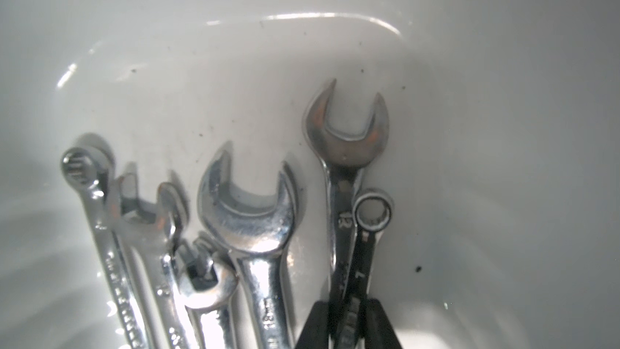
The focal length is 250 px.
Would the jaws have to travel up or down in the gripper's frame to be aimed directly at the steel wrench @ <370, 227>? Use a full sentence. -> In the tool frame, pointing straight at the steel wrench @ <370, 227> requires the gripper to move up.
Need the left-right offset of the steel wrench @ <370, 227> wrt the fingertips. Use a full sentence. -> To be in line with the steel wrench @ <370, 227>, the fingertips should slide 1.0 centimetres right.
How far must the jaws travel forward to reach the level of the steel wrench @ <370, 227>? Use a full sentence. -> In the gripper's forward direction, the gap from the tips to the steel wrench @ <370, 227> measures 0.7 centimetres.
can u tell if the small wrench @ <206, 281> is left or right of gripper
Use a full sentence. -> The small wrench @ <206, 281> lies to the gripper's left.
